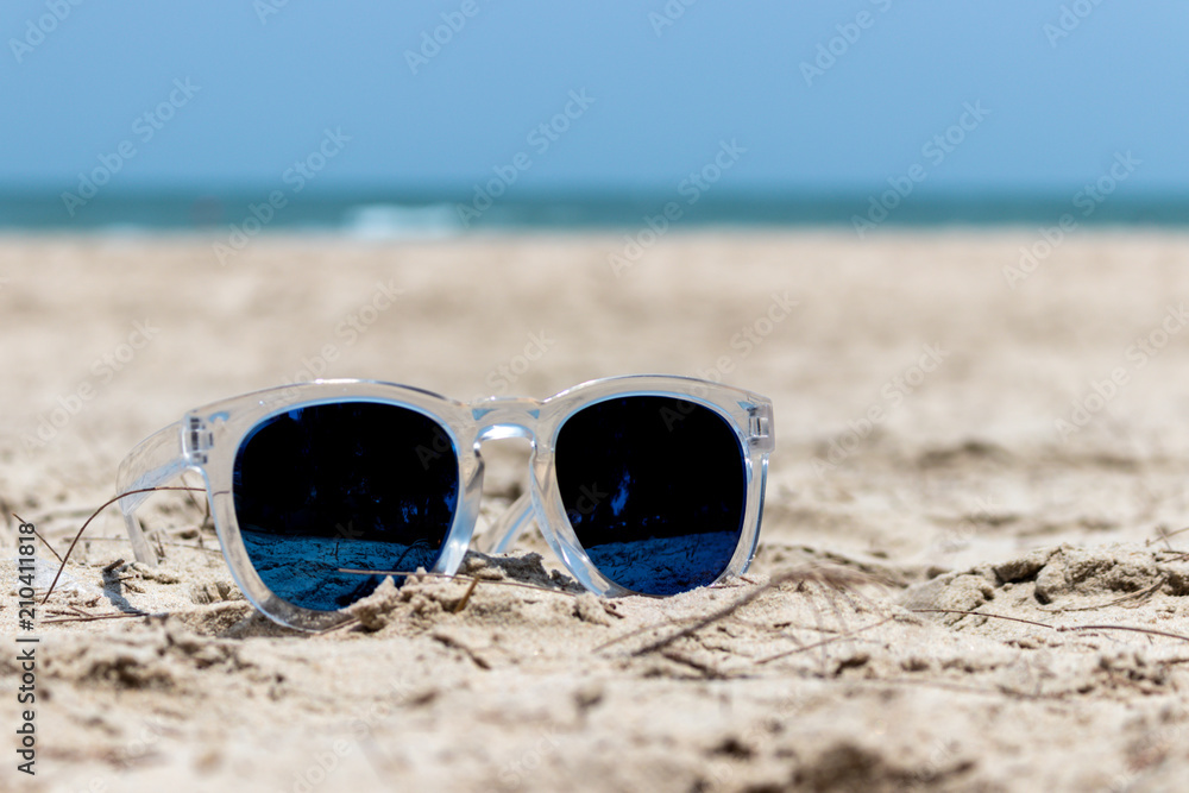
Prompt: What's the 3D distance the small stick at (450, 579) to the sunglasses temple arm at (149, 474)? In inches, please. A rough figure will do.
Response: 3

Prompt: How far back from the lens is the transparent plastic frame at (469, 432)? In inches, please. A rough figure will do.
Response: 12

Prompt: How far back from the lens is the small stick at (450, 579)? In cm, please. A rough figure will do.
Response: 29

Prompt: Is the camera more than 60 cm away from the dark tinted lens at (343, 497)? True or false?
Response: false

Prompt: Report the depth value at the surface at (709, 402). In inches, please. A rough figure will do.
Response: 12

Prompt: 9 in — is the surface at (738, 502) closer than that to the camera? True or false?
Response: false

